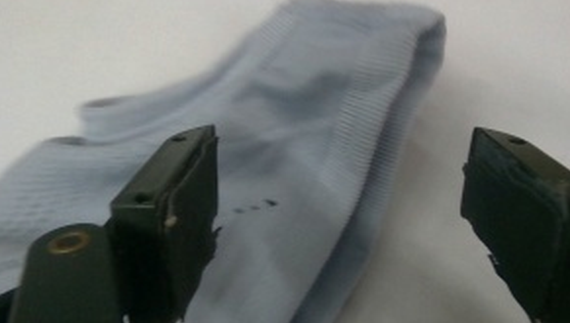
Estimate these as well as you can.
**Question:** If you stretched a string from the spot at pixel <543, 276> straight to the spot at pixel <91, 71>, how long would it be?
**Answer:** About 0.173 m, straight-line.

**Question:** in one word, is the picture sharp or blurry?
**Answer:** blurry

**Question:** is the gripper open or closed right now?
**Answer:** the gripper is open, with a wide gap between its two fingers.

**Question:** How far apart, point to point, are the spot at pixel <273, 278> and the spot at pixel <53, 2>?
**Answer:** It's about 0.166 m.

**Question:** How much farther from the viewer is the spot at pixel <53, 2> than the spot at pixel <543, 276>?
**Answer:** Just about 0.121 m.

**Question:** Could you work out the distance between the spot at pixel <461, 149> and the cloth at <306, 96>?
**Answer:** They're about 0.058 m apart.

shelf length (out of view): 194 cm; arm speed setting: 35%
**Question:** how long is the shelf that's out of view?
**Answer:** the shelf is 194 cm long.

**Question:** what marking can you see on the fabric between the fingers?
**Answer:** there's a short row of small dark marks on it.

